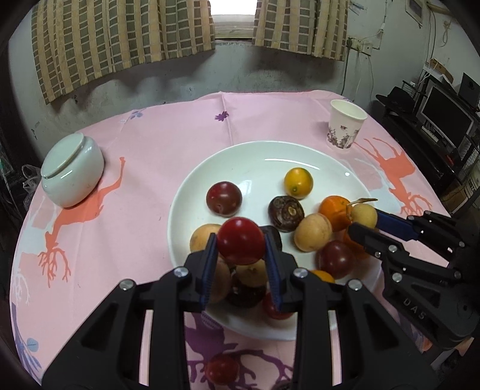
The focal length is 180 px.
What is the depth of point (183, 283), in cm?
7.0
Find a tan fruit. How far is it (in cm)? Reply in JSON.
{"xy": [312, 235], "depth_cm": 16.6}
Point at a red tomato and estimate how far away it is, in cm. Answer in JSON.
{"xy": [240, 240], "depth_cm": 10.0}
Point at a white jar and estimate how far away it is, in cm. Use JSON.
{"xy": [82, 168], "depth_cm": 20.9}
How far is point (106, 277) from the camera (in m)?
0.159
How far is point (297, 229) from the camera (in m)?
0.178
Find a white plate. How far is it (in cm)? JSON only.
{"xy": [257, 165], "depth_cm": 26.1}
